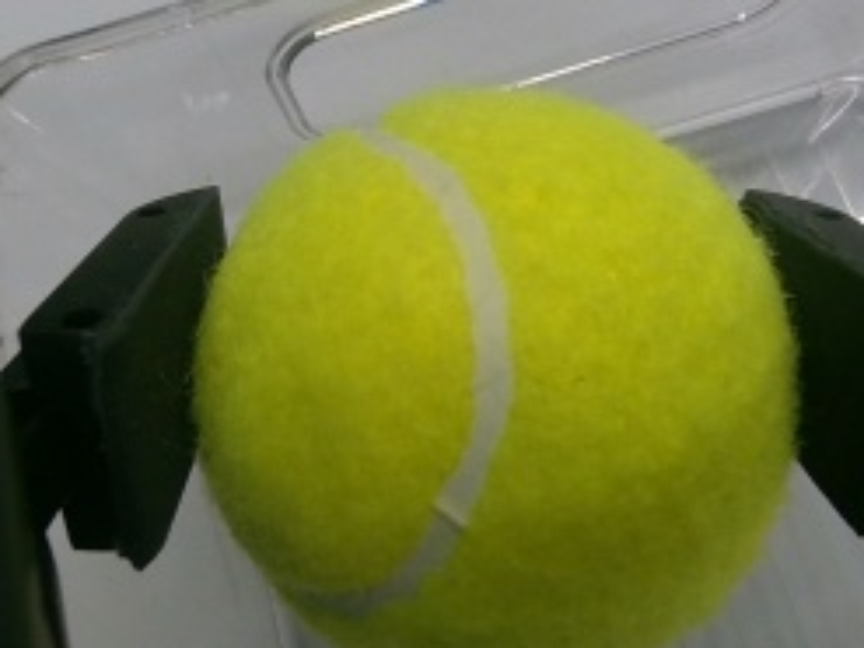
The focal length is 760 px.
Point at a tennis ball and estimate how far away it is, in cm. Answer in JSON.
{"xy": [494, 369], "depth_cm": 7.1}
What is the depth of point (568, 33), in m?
0.171
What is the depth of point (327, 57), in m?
0.178
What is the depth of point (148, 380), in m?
0.083
